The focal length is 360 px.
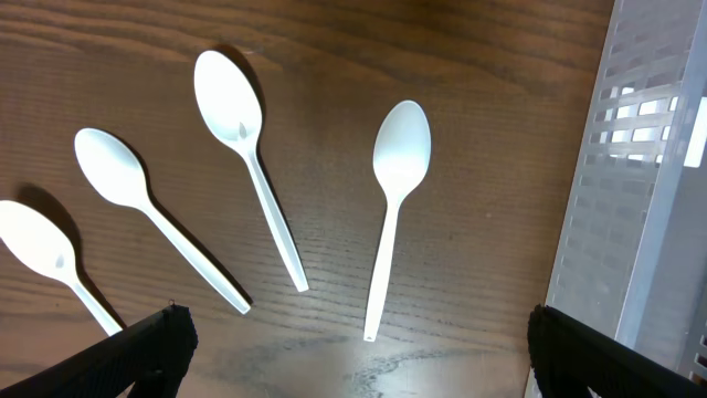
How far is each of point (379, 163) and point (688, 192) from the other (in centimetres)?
20.9

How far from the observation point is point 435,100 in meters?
0.237

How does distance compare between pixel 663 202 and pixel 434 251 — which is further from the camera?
pixel 434 251

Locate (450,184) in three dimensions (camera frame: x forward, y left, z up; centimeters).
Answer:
(24.4, -6.4, 1.1)

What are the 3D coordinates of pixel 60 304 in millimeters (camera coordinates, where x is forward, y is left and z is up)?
(260, 216, -76)

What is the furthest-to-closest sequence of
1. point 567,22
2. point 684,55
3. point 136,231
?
point 136,231 > point 567,22 > point 684,55

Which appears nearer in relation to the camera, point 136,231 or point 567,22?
point 567,22

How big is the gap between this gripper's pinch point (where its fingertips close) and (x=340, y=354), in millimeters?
184

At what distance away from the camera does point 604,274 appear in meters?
0.189

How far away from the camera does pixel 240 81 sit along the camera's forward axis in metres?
0.228

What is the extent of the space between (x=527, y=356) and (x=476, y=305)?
0.055 metres

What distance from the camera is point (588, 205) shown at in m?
0.218

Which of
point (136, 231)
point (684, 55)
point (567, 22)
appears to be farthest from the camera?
point (136, 231)

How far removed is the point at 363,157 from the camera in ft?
0.795

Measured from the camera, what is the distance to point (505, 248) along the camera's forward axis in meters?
0.249

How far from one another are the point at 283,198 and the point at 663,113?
21.2cm

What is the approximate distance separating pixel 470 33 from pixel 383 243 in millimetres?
149

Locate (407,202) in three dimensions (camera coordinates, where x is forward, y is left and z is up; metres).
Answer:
(0.246, -0.035, -0.002)

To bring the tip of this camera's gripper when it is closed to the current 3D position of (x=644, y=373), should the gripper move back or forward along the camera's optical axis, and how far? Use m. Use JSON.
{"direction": "back", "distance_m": 0.034}

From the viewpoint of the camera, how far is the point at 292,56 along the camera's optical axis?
23.5cm

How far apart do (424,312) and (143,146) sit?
227 mm

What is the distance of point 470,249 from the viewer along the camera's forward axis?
24.9 centimetres

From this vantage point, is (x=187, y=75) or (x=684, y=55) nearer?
(x=684, y=55)

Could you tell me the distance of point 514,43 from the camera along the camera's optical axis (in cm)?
23.2

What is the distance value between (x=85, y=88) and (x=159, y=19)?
0.070m

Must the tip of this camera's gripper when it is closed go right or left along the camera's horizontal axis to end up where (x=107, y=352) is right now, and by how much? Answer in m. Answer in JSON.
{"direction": "left", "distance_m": 0.047}

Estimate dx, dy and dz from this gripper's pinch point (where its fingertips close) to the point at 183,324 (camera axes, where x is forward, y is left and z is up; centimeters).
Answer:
(-0.2, 4.4, 0.1)
